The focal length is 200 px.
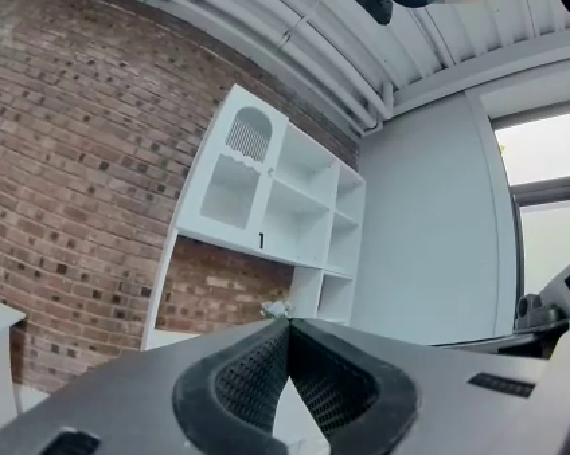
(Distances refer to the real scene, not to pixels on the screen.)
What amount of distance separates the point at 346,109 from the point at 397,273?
134.4cm

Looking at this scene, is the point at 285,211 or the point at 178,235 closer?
the point at 178,235

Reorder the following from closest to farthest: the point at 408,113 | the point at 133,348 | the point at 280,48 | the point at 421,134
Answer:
1. the point at 133,348
2. the point at 280,48
3. the point at 421,134
4. the point at 408,113

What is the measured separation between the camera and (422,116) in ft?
4.50

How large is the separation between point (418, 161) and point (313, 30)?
3.844 ft

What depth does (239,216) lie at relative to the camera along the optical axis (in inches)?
29.76

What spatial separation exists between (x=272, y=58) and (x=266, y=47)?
3.19 inches

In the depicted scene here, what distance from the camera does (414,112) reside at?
144.4cm

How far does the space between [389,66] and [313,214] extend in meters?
1.45

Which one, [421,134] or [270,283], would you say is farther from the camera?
[421,134]

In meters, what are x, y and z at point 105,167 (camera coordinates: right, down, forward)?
(-0.783, -0.255, 0.694)

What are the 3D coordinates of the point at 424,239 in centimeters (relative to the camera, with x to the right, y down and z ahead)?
(91.2, 8.7, 117.8)

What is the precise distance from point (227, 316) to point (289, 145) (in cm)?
97.5

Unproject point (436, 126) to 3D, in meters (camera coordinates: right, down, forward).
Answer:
(1.191, -0.784, 1.264)

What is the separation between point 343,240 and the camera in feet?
4.20

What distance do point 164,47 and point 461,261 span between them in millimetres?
2140

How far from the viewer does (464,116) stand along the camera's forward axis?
108.5 cm

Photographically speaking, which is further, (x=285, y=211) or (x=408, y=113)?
(x=408, y=113)

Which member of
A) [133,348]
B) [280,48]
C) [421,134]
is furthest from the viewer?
[421,134]

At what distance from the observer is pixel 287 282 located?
1228 millimetres

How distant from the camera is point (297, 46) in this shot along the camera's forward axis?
1.06 m

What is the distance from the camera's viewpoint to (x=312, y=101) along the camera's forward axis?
4.970 ft

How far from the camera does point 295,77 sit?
4.421ft
